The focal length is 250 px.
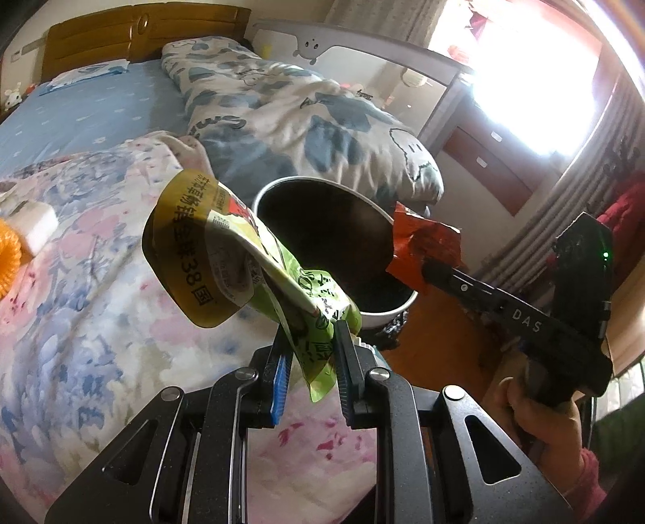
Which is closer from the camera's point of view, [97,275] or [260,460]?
[260,460]

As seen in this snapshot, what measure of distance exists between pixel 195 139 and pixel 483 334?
169.6 cm

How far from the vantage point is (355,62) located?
818 mm

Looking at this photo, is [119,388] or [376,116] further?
[376,116]

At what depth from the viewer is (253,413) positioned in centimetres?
6.3

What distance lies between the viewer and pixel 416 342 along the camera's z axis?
104.5cm

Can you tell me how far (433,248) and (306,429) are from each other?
0.16m

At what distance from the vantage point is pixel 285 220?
313 millimetres

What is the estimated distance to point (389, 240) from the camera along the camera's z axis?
1.065 ft

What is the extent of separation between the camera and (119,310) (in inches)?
5.78

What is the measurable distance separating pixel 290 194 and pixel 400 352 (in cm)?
92.5

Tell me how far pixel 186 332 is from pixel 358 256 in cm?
26.5

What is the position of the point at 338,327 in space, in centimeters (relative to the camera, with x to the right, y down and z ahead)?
(1.2, 2.7, 10.4)

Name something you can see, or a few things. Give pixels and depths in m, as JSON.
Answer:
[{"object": "green wrapper", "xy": [226, 258], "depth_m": 0.076}, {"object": "bed", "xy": [101, 226], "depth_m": 0.183}]

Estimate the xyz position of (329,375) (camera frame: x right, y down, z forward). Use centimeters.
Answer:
(0.9, 5.3, 11.1)

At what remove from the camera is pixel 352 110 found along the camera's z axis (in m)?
0.49

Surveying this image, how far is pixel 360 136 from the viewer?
1.388 ft

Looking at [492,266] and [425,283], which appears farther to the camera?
[492,266]
